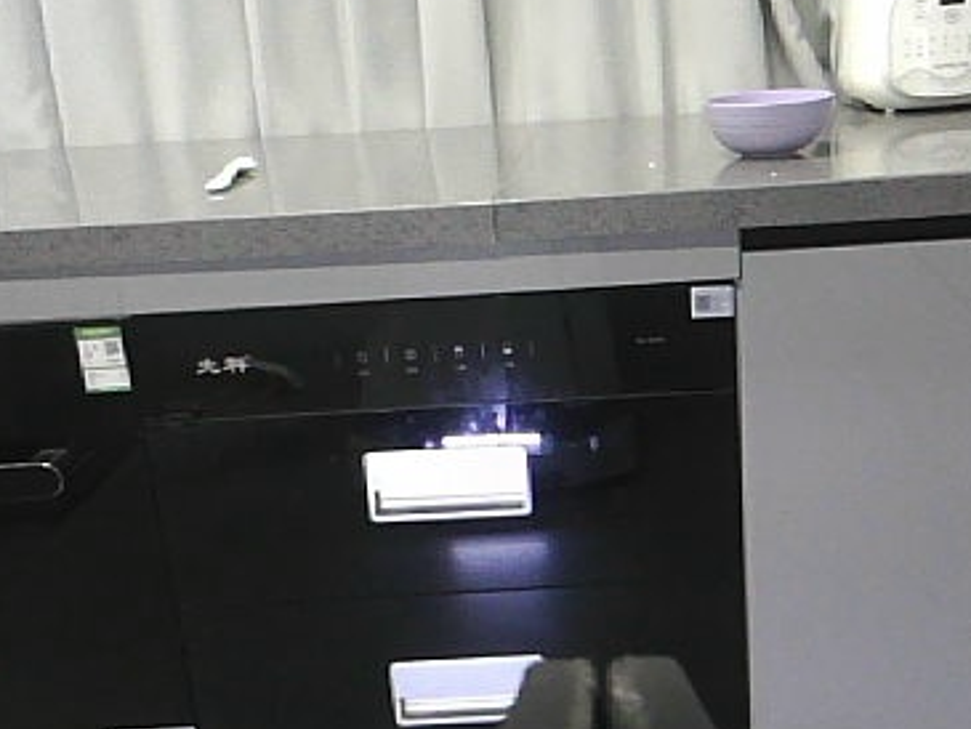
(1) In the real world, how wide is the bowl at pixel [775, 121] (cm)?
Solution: Probably around 6.5 centimeters.
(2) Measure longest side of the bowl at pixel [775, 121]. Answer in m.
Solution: That's around 0.124 meters.
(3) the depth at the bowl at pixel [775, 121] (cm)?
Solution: It's roughly 133.6 centimeters from the lens.
